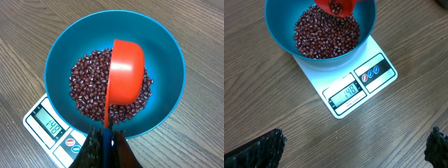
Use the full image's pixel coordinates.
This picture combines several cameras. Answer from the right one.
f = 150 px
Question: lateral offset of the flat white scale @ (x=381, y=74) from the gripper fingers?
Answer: right: 48 millimeters

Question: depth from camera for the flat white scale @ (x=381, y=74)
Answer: 304 millimeters

